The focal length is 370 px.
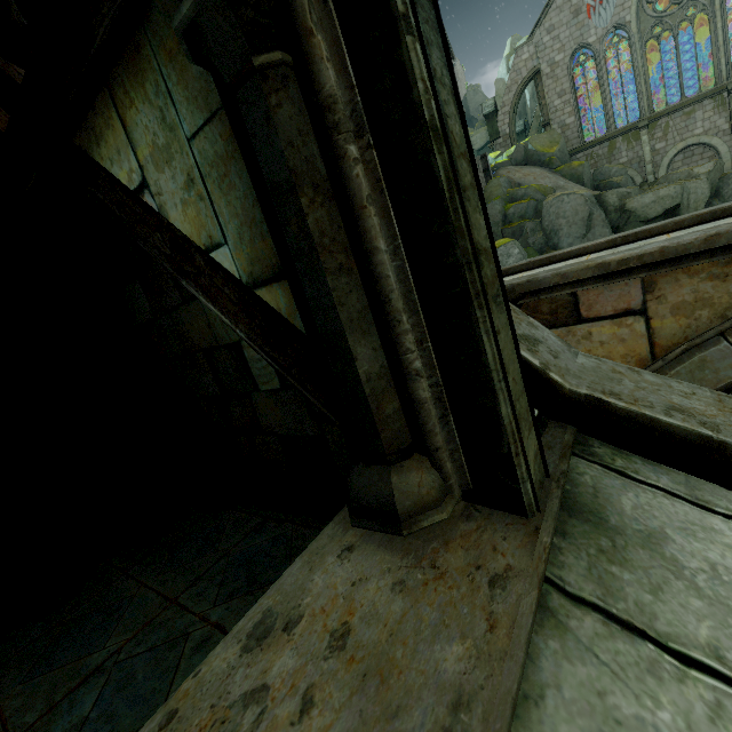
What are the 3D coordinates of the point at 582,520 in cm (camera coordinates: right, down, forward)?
(76, 54, 129)

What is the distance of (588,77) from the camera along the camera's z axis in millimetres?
41812

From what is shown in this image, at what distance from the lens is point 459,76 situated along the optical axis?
6456 cm

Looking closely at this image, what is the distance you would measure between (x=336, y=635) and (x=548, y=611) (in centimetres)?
58

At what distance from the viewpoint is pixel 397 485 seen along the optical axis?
1.19 metres

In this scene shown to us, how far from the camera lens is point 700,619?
1020 millimetres

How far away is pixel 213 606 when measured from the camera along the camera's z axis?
2.34 metres

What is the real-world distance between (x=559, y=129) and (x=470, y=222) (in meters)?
39.0

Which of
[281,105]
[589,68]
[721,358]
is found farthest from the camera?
[589,68]

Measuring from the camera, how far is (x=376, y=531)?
122cm

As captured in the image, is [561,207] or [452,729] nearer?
[452,729]

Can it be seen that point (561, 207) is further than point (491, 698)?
Yes

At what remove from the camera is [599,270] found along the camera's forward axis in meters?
4.88

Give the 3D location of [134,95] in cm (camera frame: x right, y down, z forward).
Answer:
(-102, -119, 161)

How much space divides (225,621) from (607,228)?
77.9 ft

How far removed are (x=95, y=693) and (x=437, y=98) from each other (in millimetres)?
3168

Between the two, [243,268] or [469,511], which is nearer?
[469,511]

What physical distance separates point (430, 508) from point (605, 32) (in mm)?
40465

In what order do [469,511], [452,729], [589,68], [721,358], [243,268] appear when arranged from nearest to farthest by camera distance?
1. [452,729]
2. [469,511]
3. [243,268]
4. [721,358]
5. [589,68]

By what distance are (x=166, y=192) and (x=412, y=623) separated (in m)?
1.99

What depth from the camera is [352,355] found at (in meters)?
1.16

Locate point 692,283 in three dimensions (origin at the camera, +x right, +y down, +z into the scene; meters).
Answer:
(4.04, -1.02, 4.52)

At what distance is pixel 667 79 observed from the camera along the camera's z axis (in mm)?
50938
